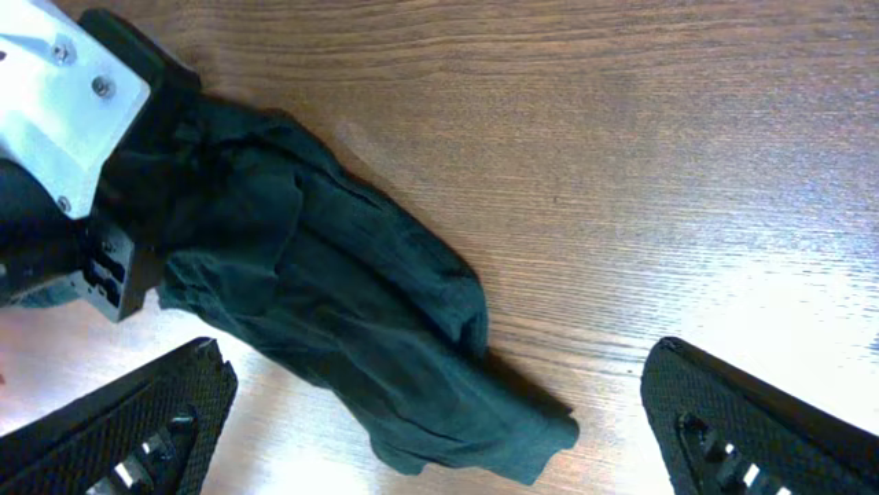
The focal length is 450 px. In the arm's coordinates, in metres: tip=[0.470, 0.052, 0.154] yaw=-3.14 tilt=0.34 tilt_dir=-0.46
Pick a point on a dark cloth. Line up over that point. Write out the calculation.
Dark cloth: at (306, 267)
Where the gripper would land: (528, 230)
Offset right in the image ~ -0.139 m
Offset up in the image ~ -0.034 m
Image right, in the arm's axes = (cos(yaw), sin(yaw)) = (cos(-3.14), sin(-3.14)) = (-1.000, -0.002)
Image up, in the arm's axes = (-sin(yaw), cos(yaw)) = (0.002, -1.000)
Move = offset right * image right + offset up * image up = -0.139 * (-1.000, -0.002) + (-0.034) * (0.002, -1.000) = (0.139, 0.034) m
New position = tip + move = (0.470, 0.052) + (0.139, 0.034) = (0.609, 0.086) m
Length of the move = sqrt(0.139**2 + 0.034**2) = 0.143 m
Lined up before the move (within 0.02 m)? 0.143 >= 0.02, so no
